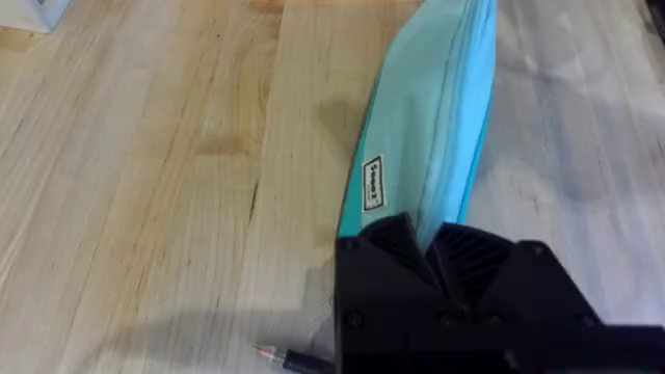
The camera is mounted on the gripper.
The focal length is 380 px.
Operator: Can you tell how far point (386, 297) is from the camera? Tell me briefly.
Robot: Point (386, 297) sits about 11 centimeters away.
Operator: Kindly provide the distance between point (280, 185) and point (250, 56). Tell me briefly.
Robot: Looks like 12 centimeters.
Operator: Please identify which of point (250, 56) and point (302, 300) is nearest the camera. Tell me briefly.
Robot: Point (302, 300), it seems.
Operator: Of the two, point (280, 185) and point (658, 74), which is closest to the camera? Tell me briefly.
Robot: The nearer one is point (280, 185).
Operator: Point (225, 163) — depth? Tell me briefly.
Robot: 27 centimeters from the camera.
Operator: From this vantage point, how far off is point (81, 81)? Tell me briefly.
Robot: Estimated at 29 centimeters.
